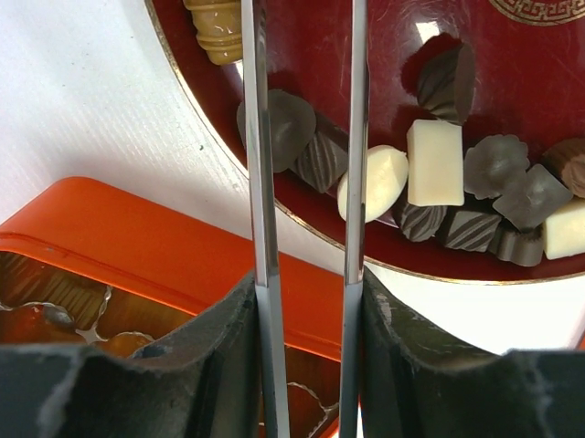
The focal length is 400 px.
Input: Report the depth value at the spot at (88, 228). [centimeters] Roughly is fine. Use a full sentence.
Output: Seen from the camera, the spot at (88, 228) lies at a depth of 17 cm.
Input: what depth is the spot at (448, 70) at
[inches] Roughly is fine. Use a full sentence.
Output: Along the camera's viewing axis, the spot at (448, 70) is 6 in out.
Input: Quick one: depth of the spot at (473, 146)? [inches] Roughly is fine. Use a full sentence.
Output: The spot at (473, 146) sits 6 in from the camera.
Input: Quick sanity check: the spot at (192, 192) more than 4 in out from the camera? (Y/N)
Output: Y
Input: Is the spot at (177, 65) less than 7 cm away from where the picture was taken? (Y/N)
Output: N
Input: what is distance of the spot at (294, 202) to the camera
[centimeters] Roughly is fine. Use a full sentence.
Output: From where the picture was taken, the spot at (294, 202) is about 18 cm away.
